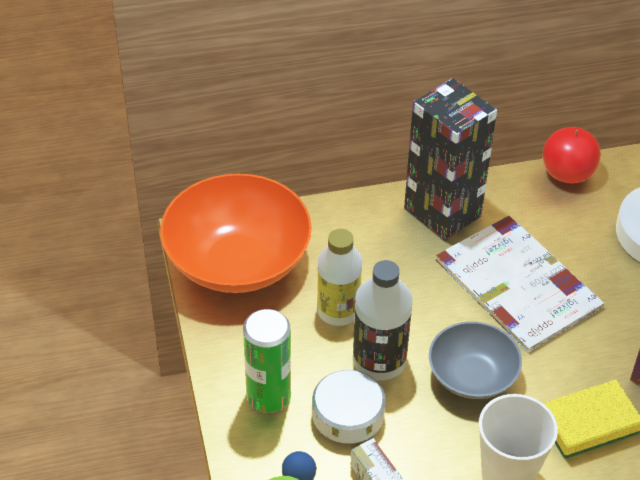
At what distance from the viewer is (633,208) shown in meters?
1.75

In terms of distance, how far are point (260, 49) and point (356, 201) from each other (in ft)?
1.04

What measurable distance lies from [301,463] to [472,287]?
0.35 metres

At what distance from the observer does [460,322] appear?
63.79 inches

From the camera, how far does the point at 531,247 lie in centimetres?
173.4

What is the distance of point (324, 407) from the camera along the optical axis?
153.3cm

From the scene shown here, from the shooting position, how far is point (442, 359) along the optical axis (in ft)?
5.28

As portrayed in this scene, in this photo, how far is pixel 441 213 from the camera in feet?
5.66

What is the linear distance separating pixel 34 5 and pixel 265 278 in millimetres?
1824

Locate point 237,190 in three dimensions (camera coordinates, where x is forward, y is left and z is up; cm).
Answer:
(175.5, 10.8, 6.5)

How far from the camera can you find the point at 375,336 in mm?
1541

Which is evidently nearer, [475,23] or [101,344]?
[475,23]

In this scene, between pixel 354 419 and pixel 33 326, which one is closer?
pixel 354 419

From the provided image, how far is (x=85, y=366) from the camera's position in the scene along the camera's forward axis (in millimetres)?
2514

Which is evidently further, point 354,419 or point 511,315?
point 511,315

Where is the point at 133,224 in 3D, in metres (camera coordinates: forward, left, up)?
(2.756, 0.383, 0.032)

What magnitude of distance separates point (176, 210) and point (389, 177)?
0.60 metres
